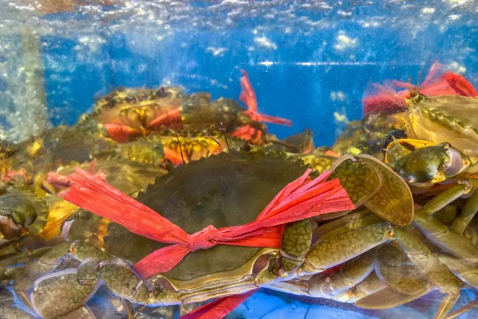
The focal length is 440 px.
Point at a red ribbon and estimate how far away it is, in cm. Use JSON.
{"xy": [209, 236], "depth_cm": 21.8}
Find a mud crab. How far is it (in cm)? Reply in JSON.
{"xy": [179, 113], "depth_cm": 39.0}
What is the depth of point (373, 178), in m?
0.211
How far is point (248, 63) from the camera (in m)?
0.413
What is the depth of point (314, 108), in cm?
38.3
